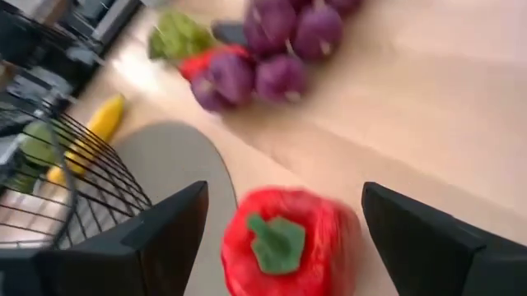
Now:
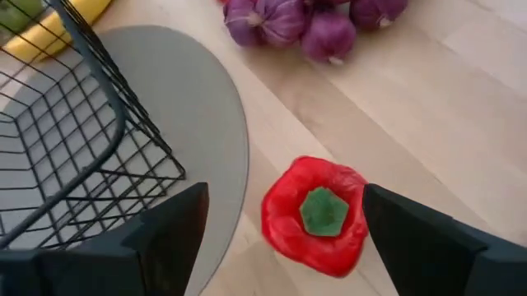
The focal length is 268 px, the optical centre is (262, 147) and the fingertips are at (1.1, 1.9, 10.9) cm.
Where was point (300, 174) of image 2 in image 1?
[249, 210]
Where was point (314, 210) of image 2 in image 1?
[268, 246]
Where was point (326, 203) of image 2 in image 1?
[280, 234]
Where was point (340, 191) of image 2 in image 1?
[294, 215]
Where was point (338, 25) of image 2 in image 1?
[281, 65]
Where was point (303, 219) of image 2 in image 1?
[258, 259]
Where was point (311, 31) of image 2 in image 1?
[259, 78]
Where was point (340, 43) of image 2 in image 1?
[288, 78]
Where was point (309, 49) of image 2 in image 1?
[264, 93]
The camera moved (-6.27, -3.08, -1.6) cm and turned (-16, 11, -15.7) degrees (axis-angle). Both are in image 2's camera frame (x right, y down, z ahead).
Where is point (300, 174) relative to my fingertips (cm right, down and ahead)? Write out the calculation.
Match in image 1: (249, 210)
Lens distortion: small
Without the rotation = (249, 210) rotated by (16, -11, 15.7) degrees = (191, 122)
Parallax in x = 191 − 300 = -109 px
Pixels from centre = 191 − 262 = -71 px
Depth = (focal length × move right − pixels from centre × move ahead) / parallax = (268 × (-6.27) − (-71) × (-1.6)) / (-109) = (-1680.36 − 113.6) / (-109) = -1793.96 / (-109) = 16.5 cm
Right of the camera = (x − centre x) × depth / focal length = (300 − 262) × 16.5 / 268 = 2.3 cm
Down from the camera = (y − centre y) × depth / focal length = (174 − 147) × 16.5 / 268 = 1.7 cm
Offset = (right, down, depth) − fingertips = (2.3, 1.7, 16.5) − (1.1, 1.9, 10.9) = (1.2, -0.2, 5.6) cm
If I closed now, would that point be between the fingertips? no
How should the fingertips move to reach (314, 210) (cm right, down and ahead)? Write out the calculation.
Match in image 1: (268, 246)
Lens distortion: small
Without the rotation = (268, 246) rotated by (16, -11, 15.7) degrees = (201, 160)
Parallax in x = 201 − 314 = -113 px
Pixels from centre = 201 − 262 = -61 px
Depth = (focal length × move right − pixels from centre × move ahead) / parallax = (268 × (-6.27) − (-61) × (-1.6)) / (-113) = (-1680.36 − 97.6) / (-113) = -1777.96 / (-113) = 15.7 cm
Right of the camera = (x − centre x) × depth / focal length = (314 − 262) × 15.7 / 268 = 3.0 cm
Down from the camera = (y − centre y) × depth / focal length = (210 − 147) × 15.7 / 268 = 3.7 cm
Offset = (right, down, depth) − fingertips = (3.0, 3.7, 15.7) − (1.1, 1.9, 10.9) = (1.9, 1.8, 4.8) cm
If I closed now, would that point be between the fingertips? no
